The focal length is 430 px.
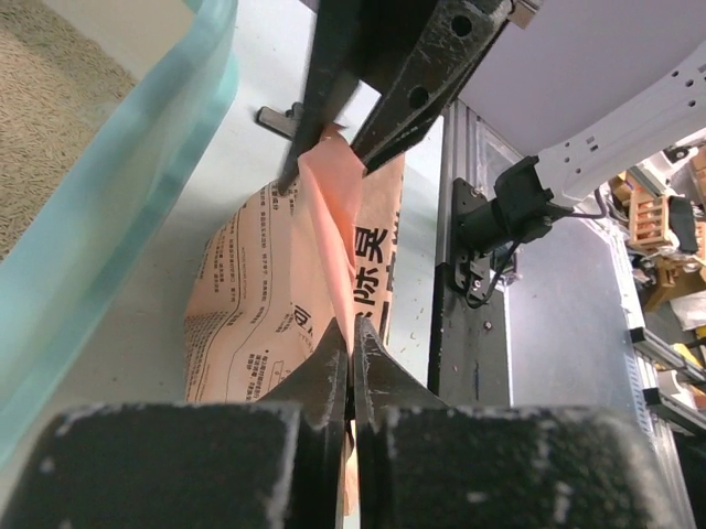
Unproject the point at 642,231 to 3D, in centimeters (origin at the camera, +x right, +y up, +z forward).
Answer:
(156.1, 19.6, 233.1)

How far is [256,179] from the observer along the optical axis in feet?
1.437

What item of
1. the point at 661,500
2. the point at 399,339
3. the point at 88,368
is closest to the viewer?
the point at 661,500

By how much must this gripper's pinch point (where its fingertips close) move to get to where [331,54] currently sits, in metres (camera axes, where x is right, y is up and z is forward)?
(-0.008, 0.105, 0.026)

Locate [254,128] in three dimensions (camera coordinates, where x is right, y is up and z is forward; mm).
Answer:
(-110, 150, 463)

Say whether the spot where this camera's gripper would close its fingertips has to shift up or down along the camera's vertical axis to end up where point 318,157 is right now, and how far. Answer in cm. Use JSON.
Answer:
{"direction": "up", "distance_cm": 6.4}

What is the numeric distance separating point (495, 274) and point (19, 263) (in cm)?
54.8

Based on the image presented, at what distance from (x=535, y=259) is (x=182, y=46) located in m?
0.633

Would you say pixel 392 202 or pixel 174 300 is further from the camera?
pixel 174 300

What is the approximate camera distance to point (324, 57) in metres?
0.177

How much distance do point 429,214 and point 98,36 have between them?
1.367 feet

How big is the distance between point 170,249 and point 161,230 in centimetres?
1.8

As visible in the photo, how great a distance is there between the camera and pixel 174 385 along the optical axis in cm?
31.8

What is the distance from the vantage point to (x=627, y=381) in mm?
755

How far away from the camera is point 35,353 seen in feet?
0.621

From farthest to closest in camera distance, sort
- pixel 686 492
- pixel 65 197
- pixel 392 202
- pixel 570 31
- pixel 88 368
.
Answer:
1. pixel 686 492
2. pixel 570 31
3. pixel 88 368
4. pixel 392 202
5. pixel 65 197

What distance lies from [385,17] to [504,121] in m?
0.697

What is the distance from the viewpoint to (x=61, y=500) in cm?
3.0

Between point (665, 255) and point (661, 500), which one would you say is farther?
point (665, 255)

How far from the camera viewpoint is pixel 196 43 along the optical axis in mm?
252

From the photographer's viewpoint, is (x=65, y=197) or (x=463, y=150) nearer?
(x=65, y=197)

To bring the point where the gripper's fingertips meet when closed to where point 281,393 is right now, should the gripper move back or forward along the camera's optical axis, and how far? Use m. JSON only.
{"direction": "back", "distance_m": 0.065}

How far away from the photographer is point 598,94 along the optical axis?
722 millimetres

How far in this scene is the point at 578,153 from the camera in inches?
18.22

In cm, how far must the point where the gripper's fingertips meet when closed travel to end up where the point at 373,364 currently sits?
4.9

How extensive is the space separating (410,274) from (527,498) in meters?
0.497

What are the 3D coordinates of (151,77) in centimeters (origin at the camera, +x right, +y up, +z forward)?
(-10.5, 9.8, 21.9)
